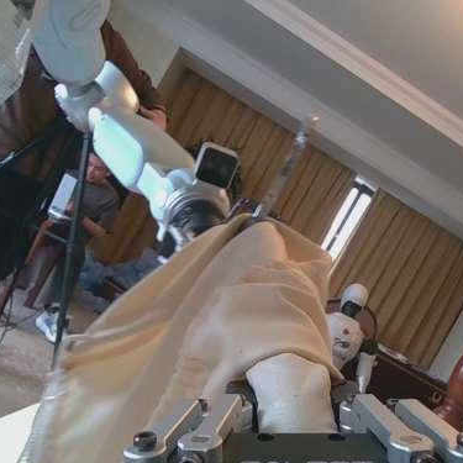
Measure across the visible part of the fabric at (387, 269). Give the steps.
Real span ≈ 153.7 cm
Edges: (347, 246), (459, 312)
Apparent span = √((459 − 347)² + (312 − 246)²) = 130 px
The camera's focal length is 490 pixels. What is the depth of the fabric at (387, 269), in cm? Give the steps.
Depth = focal length × real span / apparent span = 490 × 153.7 / 130 = 579.3 cm
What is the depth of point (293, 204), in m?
5.248
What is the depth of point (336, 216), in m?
5.363
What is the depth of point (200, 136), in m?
4.916
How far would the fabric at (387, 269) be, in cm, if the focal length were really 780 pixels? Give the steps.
Depth = focal length × real span / apparent span = 780 × 153.7 / 130 = 922.2 cm
